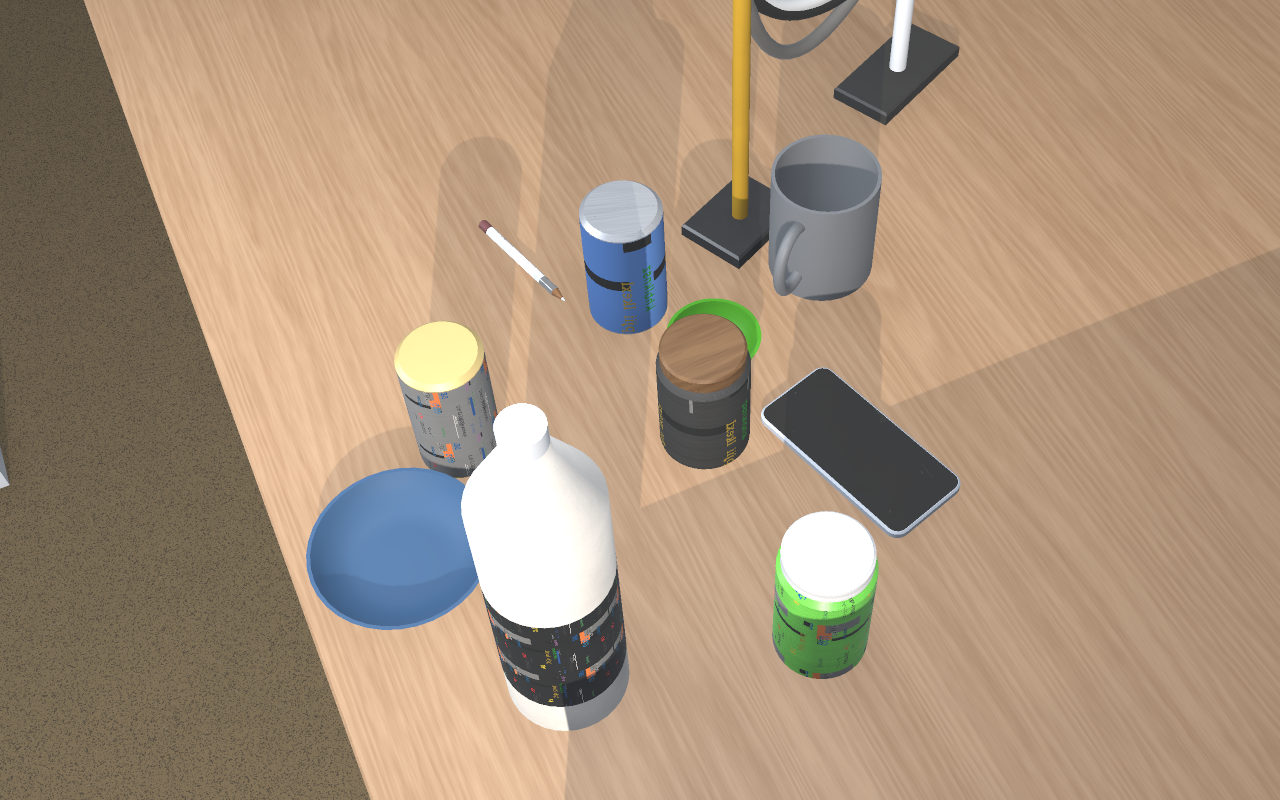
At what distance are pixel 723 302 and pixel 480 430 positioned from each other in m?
0.238

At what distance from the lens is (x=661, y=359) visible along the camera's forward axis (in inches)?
43.87

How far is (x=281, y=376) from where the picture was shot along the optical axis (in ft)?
4.153

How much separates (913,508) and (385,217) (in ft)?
1.772

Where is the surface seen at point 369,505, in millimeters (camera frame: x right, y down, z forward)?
(-207, 81, 1174)

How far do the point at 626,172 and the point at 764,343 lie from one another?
23.1cm

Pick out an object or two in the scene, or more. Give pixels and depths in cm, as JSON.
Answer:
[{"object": "mug", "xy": [820, 238], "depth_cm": 122.3}, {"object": "can", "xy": [624, 256], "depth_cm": 119.0}]

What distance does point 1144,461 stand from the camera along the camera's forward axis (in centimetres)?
117.8

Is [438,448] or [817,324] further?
[817,324]

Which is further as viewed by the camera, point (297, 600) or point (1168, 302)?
point (297, 600)

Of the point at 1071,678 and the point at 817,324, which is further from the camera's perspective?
the point at 817,324

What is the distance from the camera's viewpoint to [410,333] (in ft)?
3.705

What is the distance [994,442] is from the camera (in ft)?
3.921

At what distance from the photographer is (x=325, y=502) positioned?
1.191m

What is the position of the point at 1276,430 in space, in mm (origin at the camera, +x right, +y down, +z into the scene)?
(494, 24, 1189)

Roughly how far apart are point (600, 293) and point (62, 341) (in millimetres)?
1415

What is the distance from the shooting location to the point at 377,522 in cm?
117.3

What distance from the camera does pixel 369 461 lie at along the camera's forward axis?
3.977ft
